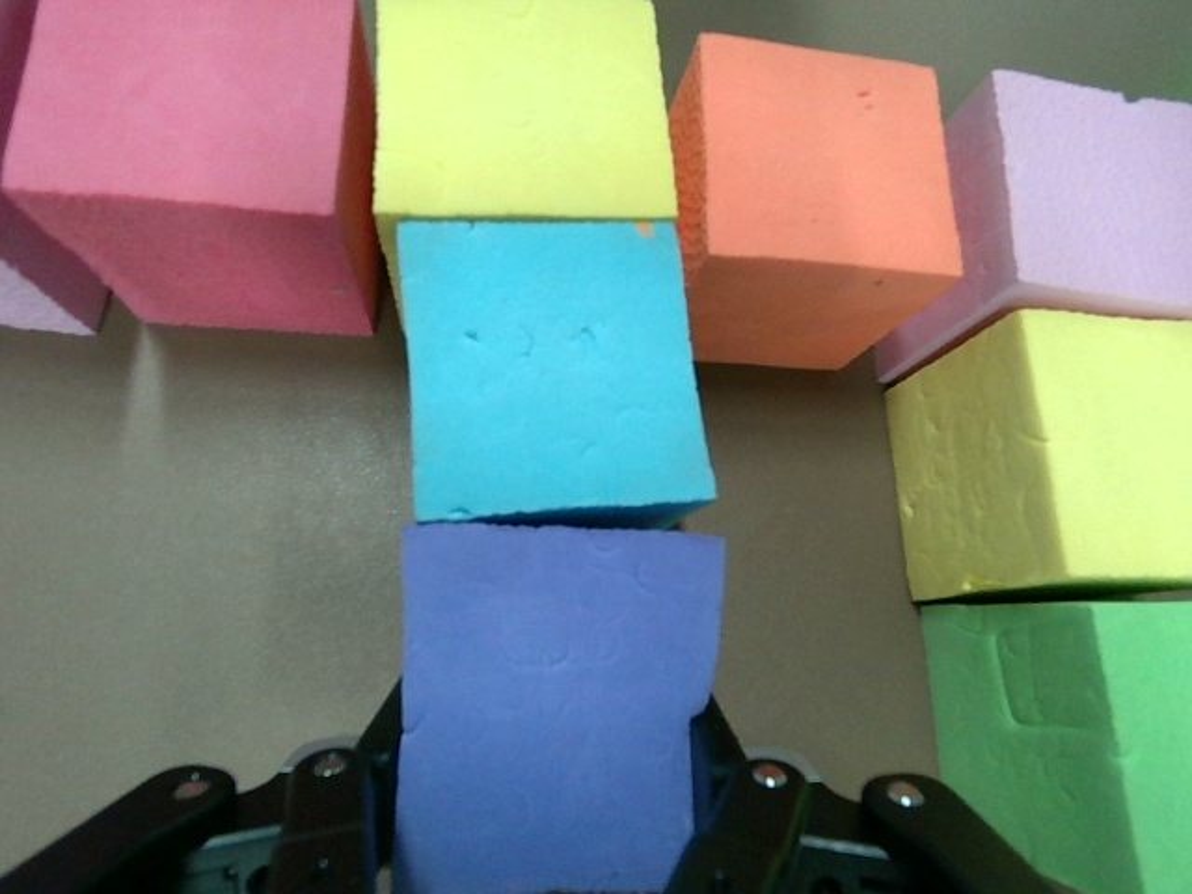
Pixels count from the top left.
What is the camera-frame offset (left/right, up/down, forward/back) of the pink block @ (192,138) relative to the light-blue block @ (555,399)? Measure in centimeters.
7.1 cm to the left, then 5.1 cm up, then 0.1 cm forward
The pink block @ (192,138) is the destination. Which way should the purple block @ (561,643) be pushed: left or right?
Left
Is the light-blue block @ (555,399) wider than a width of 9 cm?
Nope
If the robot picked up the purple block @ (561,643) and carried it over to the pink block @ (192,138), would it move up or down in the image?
Up
